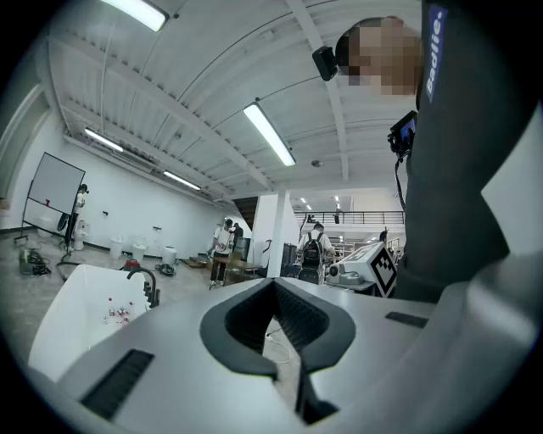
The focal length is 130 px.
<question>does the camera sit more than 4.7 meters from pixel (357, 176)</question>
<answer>No.</answer>
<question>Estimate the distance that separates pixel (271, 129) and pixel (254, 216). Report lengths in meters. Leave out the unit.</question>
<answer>3.881</answer>
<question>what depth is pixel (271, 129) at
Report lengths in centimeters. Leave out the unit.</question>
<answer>150.4</answer>
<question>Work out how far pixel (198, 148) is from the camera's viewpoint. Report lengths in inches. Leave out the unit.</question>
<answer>97.1</answer>
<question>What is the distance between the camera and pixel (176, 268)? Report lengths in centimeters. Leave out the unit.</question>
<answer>335.9</answer>
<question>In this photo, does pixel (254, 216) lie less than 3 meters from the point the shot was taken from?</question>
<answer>No.</answer>
